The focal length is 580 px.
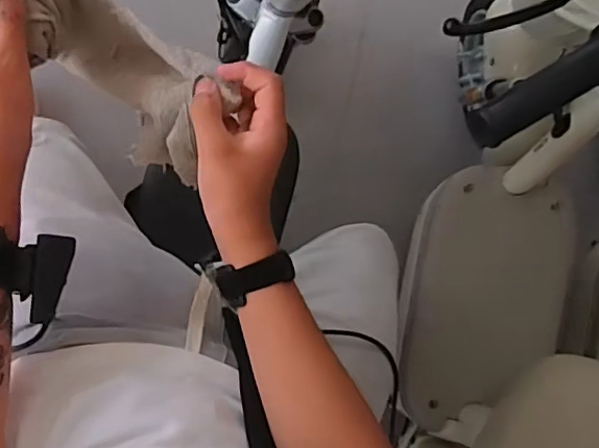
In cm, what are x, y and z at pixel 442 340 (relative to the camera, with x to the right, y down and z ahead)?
(26.3, 22.7, 117.5)

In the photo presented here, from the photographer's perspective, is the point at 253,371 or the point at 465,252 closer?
the point at 253,371

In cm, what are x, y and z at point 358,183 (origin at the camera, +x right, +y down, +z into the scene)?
(15.1, -10.8, 173.7)

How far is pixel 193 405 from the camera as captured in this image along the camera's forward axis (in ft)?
1.466

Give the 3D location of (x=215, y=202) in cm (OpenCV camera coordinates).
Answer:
(-6.8, -1.6, 45.4)

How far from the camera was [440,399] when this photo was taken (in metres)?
1.143

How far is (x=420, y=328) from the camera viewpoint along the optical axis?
3.909 feet

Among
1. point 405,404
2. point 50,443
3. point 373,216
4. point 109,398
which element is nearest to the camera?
point 50,443

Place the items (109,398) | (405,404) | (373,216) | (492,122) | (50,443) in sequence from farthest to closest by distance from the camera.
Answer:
(373,216)
(405,404)
(492,122)
(109,398)
(50,443)

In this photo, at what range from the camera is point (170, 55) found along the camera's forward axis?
45.8cm

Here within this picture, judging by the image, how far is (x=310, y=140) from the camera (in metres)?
1.721

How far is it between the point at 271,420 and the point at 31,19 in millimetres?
361

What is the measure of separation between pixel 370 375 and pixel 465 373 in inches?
22.39

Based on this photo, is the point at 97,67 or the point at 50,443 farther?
the point at 97,67

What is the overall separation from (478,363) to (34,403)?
0.919 meters

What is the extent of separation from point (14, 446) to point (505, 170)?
3.423ft

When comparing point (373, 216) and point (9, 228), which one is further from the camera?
point (373, 216)

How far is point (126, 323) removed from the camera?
48.9cm

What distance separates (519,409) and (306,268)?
309 millimetres

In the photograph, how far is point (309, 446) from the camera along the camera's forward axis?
44.3cm

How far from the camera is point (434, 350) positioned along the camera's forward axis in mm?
1172

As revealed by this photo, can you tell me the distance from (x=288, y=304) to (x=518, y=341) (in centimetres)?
82.5

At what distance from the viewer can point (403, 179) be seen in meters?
1.699
